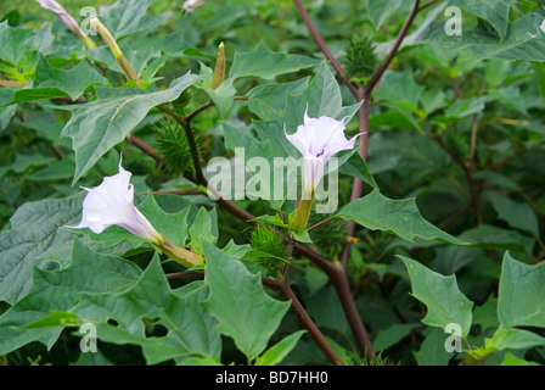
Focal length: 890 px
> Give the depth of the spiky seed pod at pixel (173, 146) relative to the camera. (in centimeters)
66.9
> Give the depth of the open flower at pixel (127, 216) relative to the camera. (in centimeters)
52.7
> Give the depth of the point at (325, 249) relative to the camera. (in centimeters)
69.3
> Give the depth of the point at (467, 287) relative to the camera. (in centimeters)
79.3
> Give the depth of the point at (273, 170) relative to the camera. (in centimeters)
57.1
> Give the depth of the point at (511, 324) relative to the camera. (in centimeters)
49.8
